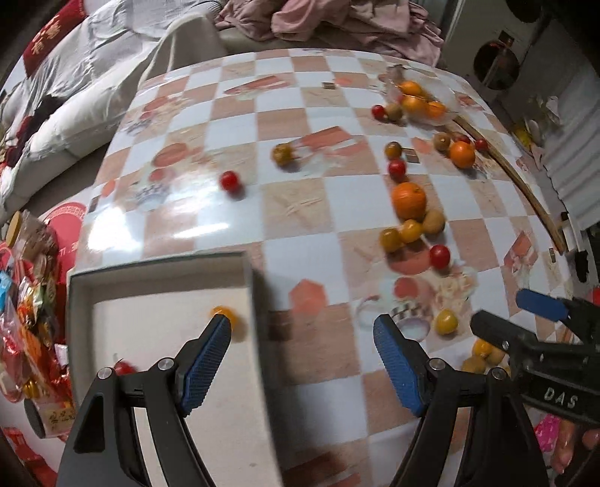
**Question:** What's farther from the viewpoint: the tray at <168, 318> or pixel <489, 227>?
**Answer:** pixel <489, 227>

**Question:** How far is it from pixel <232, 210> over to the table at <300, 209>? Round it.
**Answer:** around 7 cm

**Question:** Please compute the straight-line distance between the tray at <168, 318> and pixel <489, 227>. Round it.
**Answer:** around 37 cm

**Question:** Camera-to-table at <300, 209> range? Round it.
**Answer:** around 22 cm

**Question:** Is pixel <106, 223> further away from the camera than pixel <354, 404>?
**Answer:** yes

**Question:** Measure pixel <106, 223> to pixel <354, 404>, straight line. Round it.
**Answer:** around 33 cm

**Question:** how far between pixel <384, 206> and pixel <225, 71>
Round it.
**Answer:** around 38 cm

